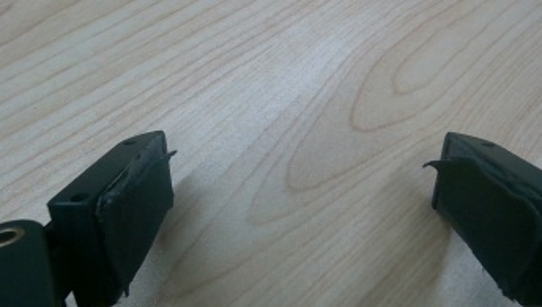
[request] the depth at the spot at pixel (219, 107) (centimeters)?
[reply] 12.0 centimeters.
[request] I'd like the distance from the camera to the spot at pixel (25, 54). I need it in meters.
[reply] 0.130 meters.
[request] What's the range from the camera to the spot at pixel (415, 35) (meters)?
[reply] 0.133 meters.
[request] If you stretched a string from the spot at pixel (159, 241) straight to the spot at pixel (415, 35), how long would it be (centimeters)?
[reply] 11.9 centimeters.
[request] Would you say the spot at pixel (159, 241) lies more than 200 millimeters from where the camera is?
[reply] No.
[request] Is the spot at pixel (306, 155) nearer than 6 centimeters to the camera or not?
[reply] No.
